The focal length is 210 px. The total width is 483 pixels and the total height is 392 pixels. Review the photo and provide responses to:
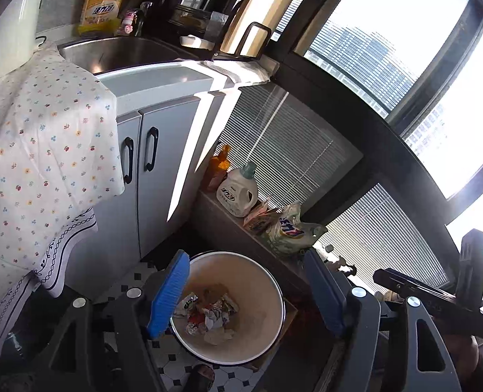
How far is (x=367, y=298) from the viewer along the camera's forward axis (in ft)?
0.22

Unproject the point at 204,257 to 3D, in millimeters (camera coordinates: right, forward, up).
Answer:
(-76, 399, -125)

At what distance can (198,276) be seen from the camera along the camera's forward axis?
463 millimetres

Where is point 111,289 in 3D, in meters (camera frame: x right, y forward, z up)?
(-0.642, 0.778, -0.456)

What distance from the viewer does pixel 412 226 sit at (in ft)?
1.88

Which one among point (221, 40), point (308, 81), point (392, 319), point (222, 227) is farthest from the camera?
point (222, 227)

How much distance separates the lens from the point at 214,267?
447mm

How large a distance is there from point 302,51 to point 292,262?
841mm

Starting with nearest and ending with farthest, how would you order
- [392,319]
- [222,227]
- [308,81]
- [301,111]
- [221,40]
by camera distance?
1. [392,319]
2. [221,40]
3. [308,81]
4. [301,111]
5. [222,227]

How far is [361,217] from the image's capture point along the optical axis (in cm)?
68.9

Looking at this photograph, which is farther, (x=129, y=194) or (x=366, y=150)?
(x=366, y=150)

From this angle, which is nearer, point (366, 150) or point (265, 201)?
point (366, 150)

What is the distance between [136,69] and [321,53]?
0.53 m

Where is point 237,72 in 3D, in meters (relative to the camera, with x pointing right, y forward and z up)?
(-0.011, 0.453, 0.312)

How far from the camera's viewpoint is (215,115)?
53.6 cm

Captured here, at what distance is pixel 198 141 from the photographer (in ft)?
1.86

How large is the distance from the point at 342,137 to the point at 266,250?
1.822 feet

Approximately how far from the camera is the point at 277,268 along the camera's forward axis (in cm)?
88.9

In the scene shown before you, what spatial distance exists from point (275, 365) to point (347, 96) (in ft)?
4.15

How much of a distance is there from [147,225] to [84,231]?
336 mm

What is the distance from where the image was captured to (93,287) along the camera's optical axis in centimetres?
59.1

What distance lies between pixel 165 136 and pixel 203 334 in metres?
0.53

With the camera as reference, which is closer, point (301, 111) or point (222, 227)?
point (301, 111)
